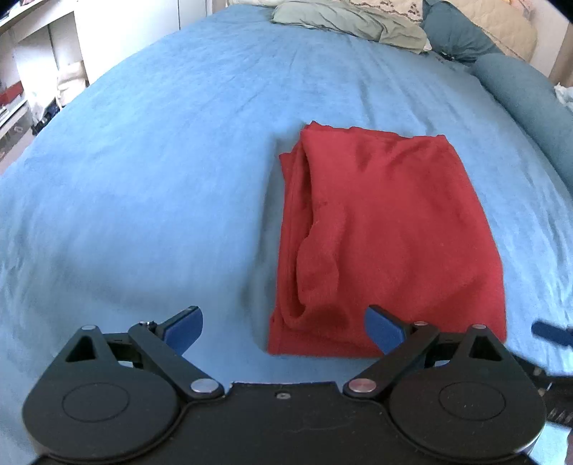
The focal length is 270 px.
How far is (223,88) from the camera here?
35.9cm

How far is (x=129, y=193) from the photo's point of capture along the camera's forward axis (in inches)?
9.06

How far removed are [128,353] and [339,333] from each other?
0.440 ft

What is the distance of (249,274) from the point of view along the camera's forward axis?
0.20 metres

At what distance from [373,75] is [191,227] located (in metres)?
0.53

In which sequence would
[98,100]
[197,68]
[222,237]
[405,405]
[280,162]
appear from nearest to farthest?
[405,405] < [222,237] < [280,162] < [98,100] < [197,68]

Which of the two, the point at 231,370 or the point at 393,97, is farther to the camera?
the point at 393,97

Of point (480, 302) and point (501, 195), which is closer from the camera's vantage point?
point (480, 302)

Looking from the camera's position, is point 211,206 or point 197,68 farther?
point 197,68

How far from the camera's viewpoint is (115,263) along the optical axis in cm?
19.1

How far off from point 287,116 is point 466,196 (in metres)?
0.24

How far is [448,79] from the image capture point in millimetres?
600

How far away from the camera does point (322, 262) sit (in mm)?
184

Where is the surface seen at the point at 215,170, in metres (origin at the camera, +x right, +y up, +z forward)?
(-0.070, 0.081, 0.257)

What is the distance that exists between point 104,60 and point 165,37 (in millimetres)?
222

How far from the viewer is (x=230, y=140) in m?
0.28

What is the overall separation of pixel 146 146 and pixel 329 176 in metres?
0.21

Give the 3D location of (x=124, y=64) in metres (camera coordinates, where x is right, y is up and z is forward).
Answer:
(-0.352, 0.407, 0.399)

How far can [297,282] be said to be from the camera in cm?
18.9

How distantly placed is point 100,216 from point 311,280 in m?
0.20

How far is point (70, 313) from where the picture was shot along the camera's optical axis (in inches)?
6.35

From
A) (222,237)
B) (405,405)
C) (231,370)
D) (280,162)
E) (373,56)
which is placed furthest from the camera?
(373,56)

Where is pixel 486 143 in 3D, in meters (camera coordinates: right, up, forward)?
(0.400, 0.212, 0.388)
